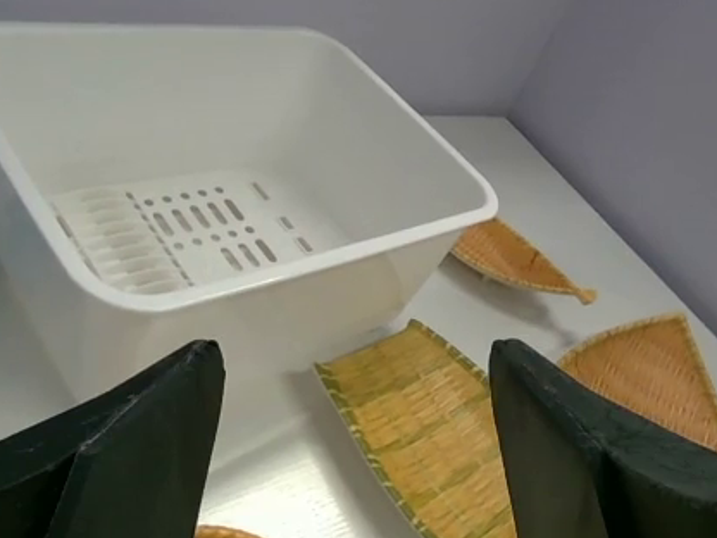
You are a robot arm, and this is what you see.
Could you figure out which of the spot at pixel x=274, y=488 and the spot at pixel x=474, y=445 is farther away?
The spot at pixel x=474, y=445

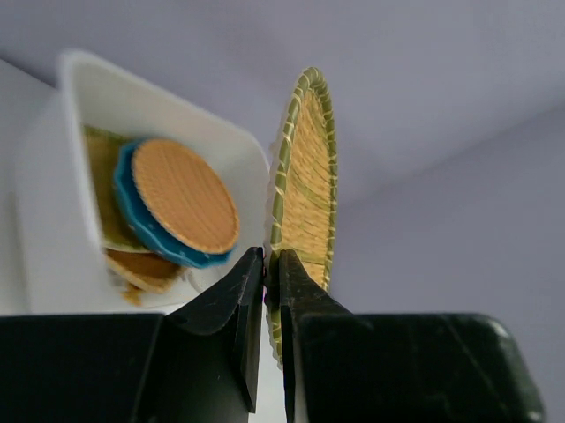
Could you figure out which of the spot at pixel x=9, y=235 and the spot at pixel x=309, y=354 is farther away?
The spot at pixel x=9, y=235

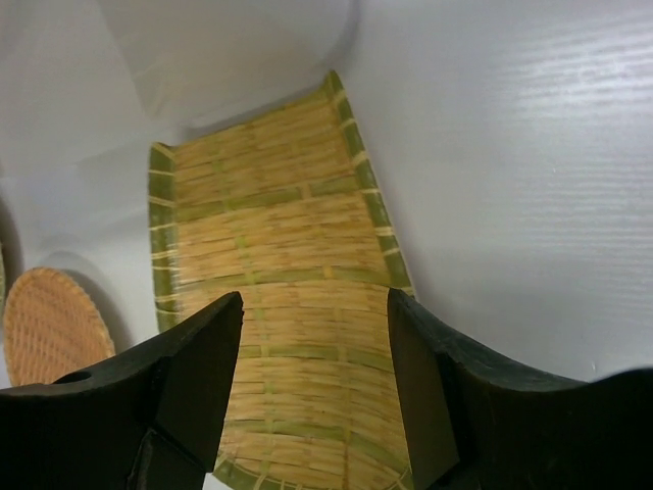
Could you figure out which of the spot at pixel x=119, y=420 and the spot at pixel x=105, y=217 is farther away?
The spot at pixel x=105, y=217

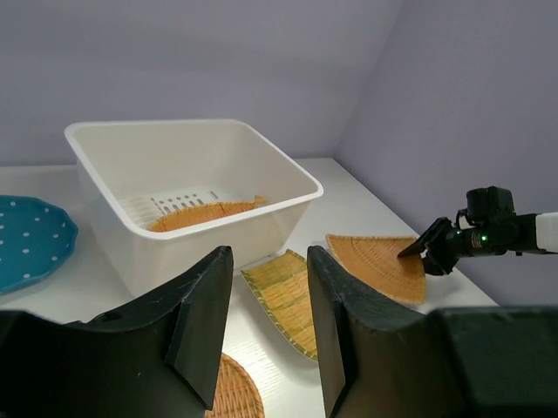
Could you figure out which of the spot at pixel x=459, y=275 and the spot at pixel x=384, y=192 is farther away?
The spot at pixel x=384, y=192

